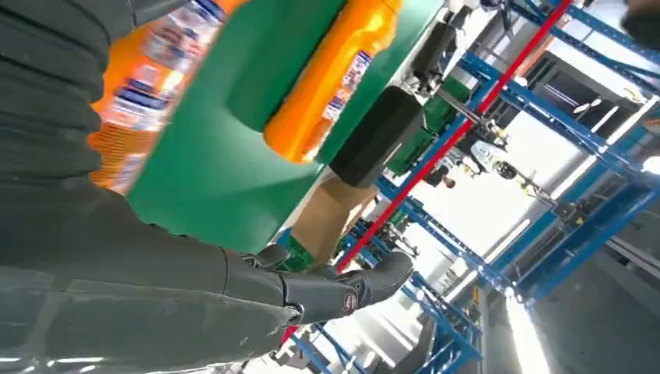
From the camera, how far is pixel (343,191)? 99.1 cm
